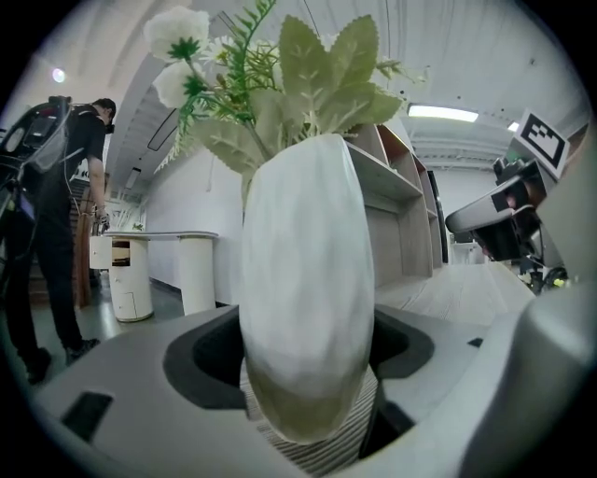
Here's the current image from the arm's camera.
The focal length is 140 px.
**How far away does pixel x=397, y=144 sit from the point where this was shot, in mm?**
Estimated at 447 millimeters.

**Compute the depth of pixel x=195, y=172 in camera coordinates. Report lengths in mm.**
Its depth is about 1586 millimeters.

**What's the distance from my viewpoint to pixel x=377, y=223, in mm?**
I'd say 467 millimeters.

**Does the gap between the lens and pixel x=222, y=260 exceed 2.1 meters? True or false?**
False.

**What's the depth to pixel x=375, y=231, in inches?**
I'd estimate 17.9 inches.

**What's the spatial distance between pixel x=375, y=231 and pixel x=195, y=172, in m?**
Just about 2.239 meters.

